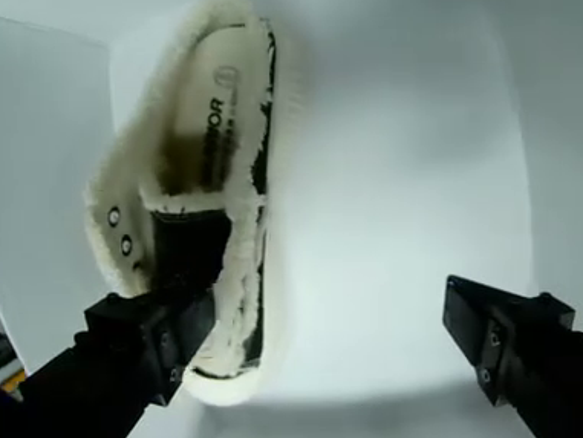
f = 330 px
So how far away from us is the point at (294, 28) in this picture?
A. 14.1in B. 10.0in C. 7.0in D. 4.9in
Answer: C
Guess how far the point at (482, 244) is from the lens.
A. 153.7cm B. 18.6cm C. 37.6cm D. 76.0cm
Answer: B
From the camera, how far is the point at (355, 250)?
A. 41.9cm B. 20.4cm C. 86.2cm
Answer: B
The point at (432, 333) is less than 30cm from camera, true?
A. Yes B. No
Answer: A
